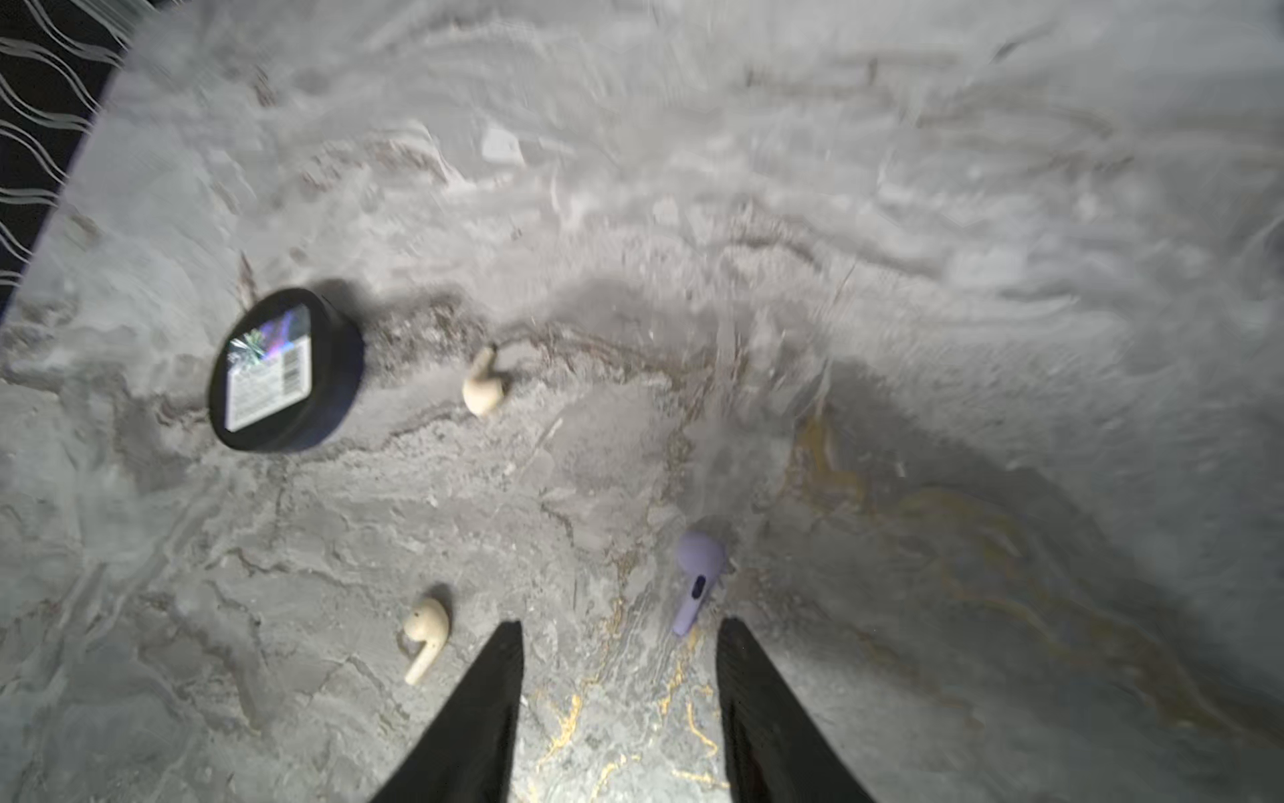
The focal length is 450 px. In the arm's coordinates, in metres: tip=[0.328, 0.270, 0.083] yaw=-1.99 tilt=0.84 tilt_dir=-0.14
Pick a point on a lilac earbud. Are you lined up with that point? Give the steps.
Lilac earbud: at (699, 579)
Going straight down, the gripper lands at: (680, 615)
Error right in the picture ≈ 0.007 m
Error up in the picture ≈ 0.011 m
Picture right, in the arm's axes = (cos(yaw), sin(yaw)) = (cos(-1.99), sin(-1.99)) = (-0.407, -0.913)
Picture up, in the arm's axes = (-sin(yaw), cos(yaw)) = (0.913, -0.407)
Move = error right × picture right + error up × picture up = 0.007 × (-0.407, -0.913) + 0.011 × (0.913, -0.407) = (0.007, -0.011) m
Goal = tip + move = (0.328, 0.270) + (0.007, -0.011) = (0.335, 0.259) m
Length of the move = √(0.007² + (-0.011)²) = 0.013 m
Lined up (within 0.02 m)? 0.013 < 0.02, so yes
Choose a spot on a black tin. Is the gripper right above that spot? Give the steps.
Black tin: at (284, 372)
Going straight down, the gripper lands at: (680, 615)
Error right in the picture ≈ -0.194 m
Error up in the picture ≈ 0.098 m
Picture right, in the arm's axes = (cos(yaw), sin(yaw)) = (cos(-1.99), sin(-1.99)) = (-0.407, -0.913)
Picture up, in the arm's axes = (-sin(yaw), cos(yaw)) = (0.913, -0.407)
Move = error right × picture right + error up × picture up = -0.194 × (-0.407, -0.913) + 0.098 × (0.913, -0.407) = (0.168, 0.137) m
Goal = tip + move = (0.328, 0.270) + (0.168, 0.137) = (0.496, 0.407) m
Length of the move = √(0.168² + 0.137²) = 0.217 m
Lined up (within 0.02 m)? 0.217 ≥ 0.02, so no
